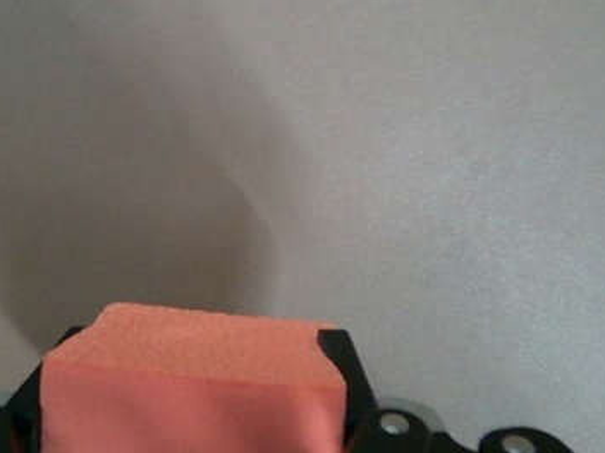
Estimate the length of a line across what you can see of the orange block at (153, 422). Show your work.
Physical size ≈ 5.5 cm
Opposite edges: (43, 417), (342, 431)
Apparent size = √((342 − 43)² + (431 − 417)²) = 299 px
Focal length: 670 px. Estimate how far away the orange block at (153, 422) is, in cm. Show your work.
Depth = focal length × physical size / apparent size = 670 × 5.5 / 299 = 12.3 cm
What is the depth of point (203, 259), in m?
0.210
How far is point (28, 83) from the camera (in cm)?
20.1
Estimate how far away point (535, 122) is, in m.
0.201
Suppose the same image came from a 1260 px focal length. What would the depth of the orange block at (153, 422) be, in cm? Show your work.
Depth = focal length × physical size / apparent size = 1260 × 5.5 / 299 = 23.2 cm
